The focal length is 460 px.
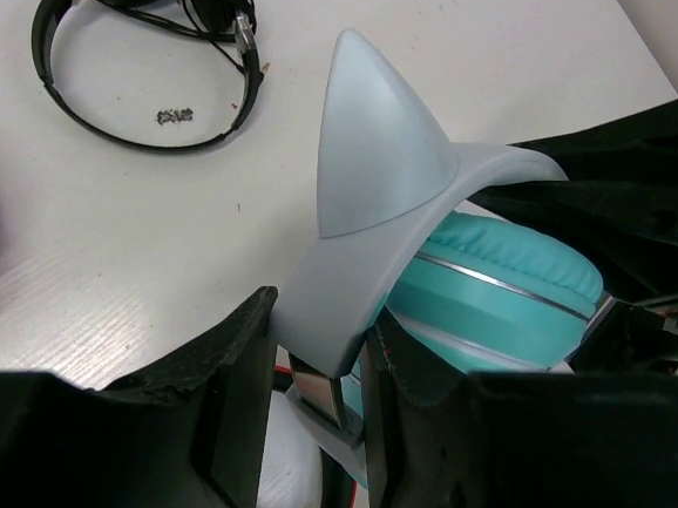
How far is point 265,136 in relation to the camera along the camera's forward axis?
1.273 feet

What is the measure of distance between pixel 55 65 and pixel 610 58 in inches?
23.44

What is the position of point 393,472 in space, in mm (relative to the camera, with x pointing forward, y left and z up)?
(61, -7, -29)

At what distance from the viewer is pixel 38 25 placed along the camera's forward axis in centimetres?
30.1

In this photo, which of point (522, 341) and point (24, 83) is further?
point (24, 83)

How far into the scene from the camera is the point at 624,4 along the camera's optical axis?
1.914 feet

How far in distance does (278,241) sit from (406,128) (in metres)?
0.272

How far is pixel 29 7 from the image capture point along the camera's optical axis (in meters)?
0.336

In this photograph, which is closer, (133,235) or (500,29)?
(133,235)

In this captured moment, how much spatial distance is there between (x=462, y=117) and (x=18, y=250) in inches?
15.81

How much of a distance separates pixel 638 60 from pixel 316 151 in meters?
0.463

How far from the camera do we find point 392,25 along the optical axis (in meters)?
0.450

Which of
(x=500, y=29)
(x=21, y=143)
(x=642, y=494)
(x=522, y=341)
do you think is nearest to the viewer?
(x=642, y=494)

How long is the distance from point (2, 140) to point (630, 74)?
66.5 centimetres

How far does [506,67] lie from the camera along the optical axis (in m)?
0.495

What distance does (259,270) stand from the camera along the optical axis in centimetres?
37.1

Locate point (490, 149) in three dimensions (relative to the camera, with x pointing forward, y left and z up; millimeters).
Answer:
(139, -46, 32)

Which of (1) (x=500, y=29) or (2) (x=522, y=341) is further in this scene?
(1) (x=500, y=29)

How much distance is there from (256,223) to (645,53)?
0.556m

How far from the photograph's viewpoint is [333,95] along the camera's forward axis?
11.6 centimetres

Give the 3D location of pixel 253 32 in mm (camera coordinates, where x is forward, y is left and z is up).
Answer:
(362, 68, 176)

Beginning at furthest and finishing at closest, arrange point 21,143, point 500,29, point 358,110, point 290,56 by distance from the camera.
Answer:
point 500,29 → point 290,56 → point 21,143 → point 358,110

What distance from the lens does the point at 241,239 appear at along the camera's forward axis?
14.51 inches
